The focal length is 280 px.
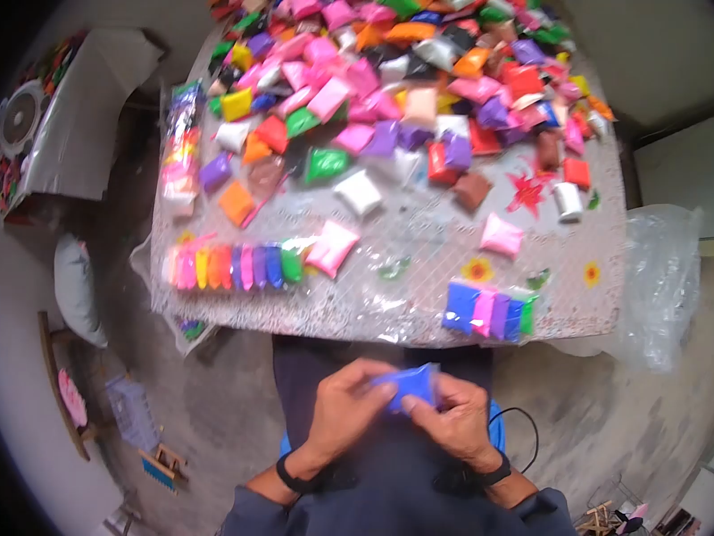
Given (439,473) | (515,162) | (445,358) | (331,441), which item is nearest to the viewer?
(331,441)

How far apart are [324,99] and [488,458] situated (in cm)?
50.9

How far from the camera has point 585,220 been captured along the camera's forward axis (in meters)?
0.349

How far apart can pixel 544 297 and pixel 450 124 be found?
1.012ft

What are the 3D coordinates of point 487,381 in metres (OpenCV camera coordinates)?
(0.244, 0.219, 0.452)

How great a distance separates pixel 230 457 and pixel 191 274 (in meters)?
1.208

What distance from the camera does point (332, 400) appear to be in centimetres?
26.2

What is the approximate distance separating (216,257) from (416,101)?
1.183 feet

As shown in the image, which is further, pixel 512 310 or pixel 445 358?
pixel 445 358

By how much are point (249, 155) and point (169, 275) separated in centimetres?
22.8

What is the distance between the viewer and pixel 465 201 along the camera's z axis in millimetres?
356

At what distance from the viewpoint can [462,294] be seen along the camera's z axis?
351 mm

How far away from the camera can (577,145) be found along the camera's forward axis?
330 mm

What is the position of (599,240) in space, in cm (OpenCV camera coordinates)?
(43.1, -5.1, 34.9)

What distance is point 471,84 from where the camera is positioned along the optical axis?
29.9 cm

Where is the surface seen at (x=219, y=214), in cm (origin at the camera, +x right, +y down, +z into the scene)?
(-22.7, -8.6, 40.6)

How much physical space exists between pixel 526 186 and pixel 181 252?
54.9 centimetres

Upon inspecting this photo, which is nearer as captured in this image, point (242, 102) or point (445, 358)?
point (242, 102)

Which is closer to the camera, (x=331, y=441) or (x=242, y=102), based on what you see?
(x=331, y=441)

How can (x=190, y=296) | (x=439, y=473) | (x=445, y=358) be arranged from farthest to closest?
(x=445, y=358) > (x=190, y=296) > (x=439, y=473)

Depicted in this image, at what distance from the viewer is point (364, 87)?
1.088ft

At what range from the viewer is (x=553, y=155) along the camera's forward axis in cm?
34.2

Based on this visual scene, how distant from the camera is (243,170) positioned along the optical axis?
40.3 centimetres
